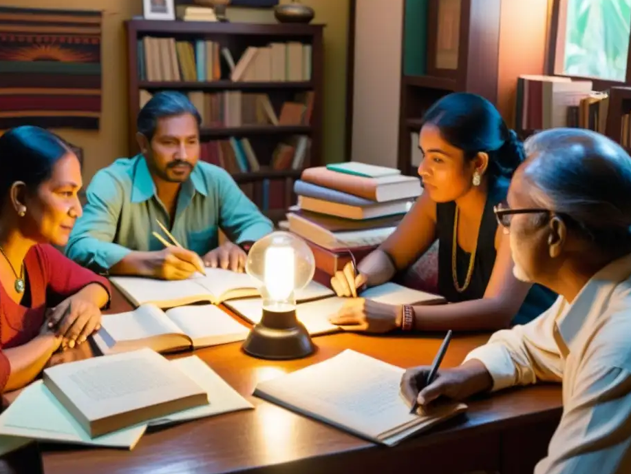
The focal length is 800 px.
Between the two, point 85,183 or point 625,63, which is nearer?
point 625,63

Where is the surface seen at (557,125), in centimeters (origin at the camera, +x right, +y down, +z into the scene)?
(106, -48, 350)

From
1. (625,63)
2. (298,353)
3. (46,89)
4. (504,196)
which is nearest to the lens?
(298,353)

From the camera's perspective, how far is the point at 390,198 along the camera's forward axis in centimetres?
223

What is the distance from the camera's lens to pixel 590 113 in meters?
3.36

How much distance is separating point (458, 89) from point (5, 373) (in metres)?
3.00

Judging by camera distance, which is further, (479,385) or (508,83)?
(508,83)

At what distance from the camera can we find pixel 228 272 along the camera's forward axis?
2185 mm

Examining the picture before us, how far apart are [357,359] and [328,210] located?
2.53ft

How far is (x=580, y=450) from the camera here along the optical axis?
107cm

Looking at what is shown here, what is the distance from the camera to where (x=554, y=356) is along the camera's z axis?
1494 mm

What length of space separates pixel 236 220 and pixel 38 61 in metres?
2.25

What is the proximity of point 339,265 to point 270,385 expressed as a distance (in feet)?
2.44

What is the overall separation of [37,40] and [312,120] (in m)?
1.62

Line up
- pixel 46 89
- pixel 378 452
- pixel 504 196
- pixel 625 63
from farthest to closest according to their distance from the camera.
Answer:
pixel 46 89
pixel 625 63
pixel 504 196
pixel 378 452

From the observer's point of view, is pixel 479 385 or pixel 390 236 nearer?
pixel 479 385

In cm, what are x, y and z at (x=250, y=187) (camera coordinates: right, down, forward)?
(-40, -30, 485)

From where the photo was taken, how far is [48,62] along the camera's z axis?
4.39m

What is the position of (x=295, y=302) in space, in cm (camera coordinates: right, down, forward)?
(-4, 15, 180)

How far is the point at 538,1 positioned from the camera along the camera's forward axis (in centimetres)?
388

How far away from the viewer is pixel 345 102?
5.24m

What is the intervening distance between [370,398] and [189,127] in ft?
4.73

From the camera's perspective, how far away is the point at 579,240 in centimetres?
121
